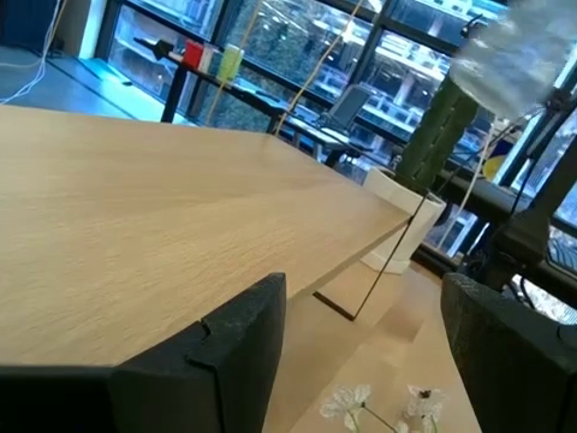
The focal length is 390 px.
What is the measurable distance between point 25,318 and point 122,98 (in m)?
3.755

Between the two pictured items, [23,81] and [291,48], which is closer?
[23,81]

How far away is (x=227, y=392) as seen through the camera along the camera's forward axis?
0.066 metres

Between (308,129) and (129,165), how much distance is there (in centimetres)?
181.8

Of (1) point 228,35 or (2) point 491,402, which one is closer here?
(2) point 491,402

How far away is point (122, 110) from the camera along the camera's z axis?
3.192m

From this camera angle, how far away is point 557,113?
38.16 inches

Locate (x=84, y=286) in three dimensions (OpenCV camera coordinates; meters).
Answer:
(-0.070, 0.024, 0.139)

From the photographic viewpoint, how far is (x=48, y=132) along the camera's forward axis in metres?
0.224

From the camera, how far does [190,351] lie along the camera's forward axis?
65 millimetres

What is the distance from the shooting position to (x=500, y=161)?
1329mm

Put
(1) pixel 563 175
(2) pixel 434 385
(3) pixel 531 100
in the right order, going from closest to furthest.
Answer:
(3) pixel 531 100
(2) pixel 434 385
(1) pixel 563 175

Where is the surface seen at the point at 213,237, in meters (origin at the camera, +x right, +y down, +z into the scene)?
(-0.037, 0.011, 0.200)

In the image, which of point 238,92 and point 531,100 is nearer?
point 531,100

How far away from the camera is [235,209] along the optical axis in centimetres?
23.9

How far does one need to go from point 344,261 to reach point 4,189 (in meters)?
0.171

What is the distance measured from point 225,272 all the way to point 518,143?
1.418 m

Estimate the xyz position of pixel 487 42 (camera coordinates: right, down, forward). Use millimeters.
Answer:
(140, -122, 263)

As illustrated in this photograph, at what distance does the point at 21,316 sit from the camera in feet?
0.390

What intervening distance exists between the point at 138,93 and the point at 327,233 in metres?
3.938

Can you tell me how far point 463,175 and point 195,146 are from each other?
3.013ft

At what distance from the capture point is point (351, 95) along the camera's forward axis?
275.0 cm

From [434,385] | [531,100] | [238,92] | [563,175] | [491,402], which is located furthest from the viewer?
[238,92]
